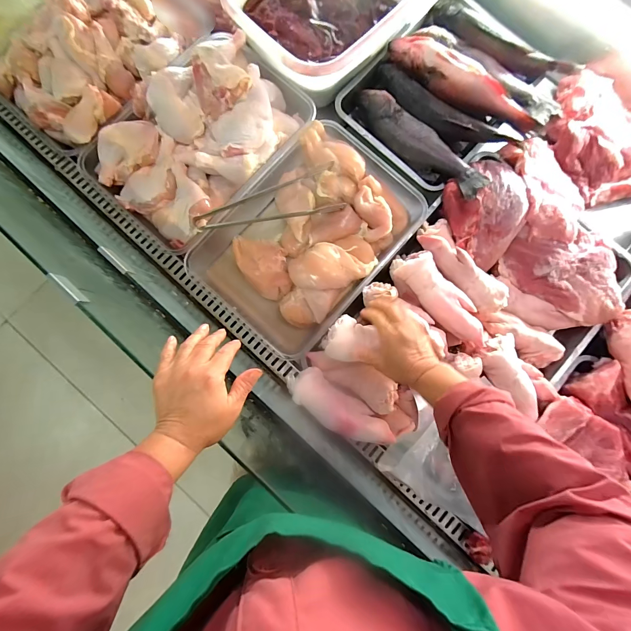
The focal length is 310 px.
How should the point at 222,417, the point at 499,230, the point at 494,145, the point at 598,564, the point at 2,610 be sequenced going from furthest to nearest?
1. the point at 494,145
2. the point at 499,230
3. the point at 222,417
4. the point at 598,564
5. the point at 2,610

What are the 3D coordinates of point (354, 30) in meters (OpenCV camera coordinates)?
(0.081, -0.593, 0.634)

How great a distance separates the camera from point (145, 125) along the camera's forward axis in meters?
0.619

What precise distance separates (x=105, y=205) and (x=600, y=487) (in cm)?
81.9

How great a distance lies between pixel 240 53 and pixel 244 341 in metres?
0.584

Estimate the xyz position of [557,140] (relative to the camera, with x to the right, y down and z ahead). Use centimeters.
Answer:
(51.3, -37.0, 64.6)

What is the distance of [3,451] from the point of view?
4.146 feet

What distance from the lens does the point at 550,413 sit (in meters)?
0.517

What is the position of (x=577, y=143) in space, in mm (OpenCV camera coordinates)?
(541, -355, 630)

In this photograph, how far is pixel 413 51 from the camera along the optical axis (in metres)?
0.609

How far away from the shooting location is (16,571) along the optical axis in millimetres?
197

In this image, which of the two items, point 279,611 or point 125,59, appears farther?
point 125,59

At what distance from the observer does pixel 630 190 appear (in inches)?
24.76

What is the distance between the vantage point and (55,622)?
0.196 meters

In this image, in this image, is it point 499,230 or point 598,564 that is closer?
point 598,564

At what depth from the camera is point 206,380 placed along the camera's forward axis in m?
0.330

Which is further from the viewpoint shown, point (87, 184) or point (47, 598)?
point (87, 184)

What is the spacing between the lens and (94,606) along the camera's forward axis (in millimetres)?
219

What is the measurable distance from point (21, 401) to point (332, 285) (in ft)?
4.951

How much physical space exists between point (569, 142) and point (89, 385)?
1771 millimetres

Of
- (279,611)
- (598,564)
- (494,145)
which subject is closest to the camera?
(279,611)

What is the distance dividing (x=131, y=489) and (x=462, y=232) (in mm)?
635

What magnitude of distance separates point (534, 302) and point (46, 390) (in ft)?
5.697
